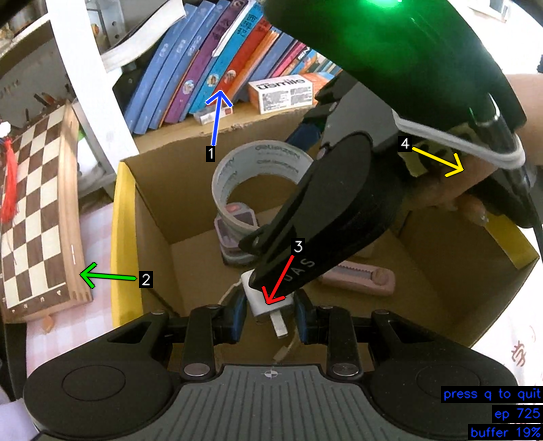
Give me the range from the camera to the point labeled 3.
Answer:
The camera is 13.6 centimetres from the point labeled 3.
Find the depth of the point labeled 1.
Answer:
I'd say 35.2 centimetres.
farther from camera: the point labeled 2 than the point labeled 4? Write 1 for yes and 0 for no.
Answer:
1
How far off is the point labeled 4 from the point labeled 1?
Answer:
It's about 37.6 centimetres.
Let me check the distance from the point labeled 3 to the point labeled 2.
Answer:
~22.4 centimetres
